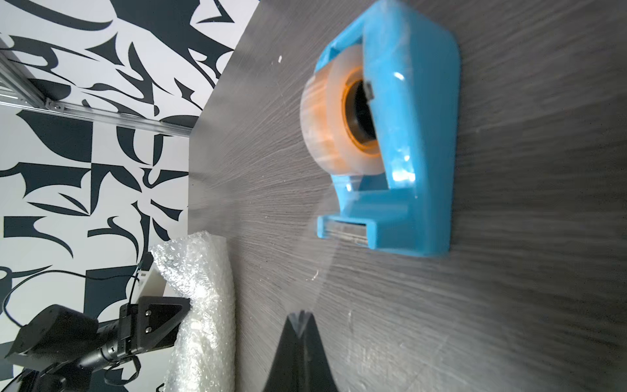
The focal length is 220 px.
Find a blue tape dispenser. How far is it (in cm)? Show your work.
Pixel: (379, 100)
Edge pixels: (300, 121), (456, 131)
Size in pixels = sqrt((456 - 300)^2 + (131 - 121)^2) = 156 px
Actual size: about 6.7 cm
Distance from the camera = focal length * actual size / size in pixels = 220 * 6.7 / 156 = 9.4 cm
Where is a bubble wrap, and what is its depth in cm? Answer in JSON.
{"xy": [190, 259], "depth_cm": 31.3}
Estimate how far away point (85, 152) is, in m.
0.742
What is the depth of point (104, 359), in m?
0.326
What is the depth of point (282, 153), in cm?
23.5
